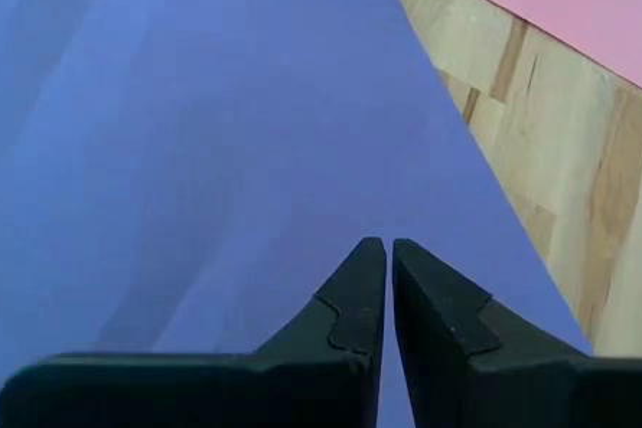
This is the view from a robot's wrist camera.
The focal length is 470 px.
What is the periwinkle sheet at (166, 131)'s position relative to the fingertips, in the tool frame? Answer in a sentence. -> Shift 3.1 inches left, 0.4 inches up and 3.2 inches forward.
